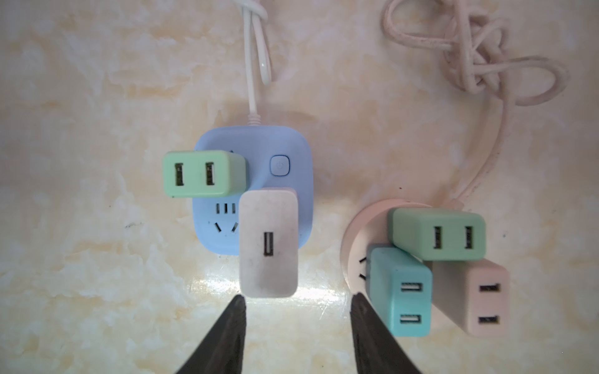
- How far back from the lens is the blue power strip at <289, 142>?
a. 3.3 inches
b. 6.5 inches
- b
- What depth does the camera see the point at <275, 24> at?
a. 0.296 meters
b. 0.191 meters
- b
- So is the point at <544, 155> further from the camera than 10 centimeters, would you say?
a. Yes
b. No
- a
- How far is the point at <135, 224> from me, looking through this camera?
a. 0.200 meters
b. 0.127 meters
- a
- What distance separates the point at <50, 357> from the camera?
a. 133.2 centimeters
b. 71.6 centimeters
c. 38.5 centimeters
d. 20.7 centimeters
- d
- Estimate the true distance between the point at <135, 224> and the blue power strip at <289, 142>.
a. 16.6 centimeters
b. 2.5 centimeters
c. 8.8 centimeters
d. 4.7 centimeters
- a
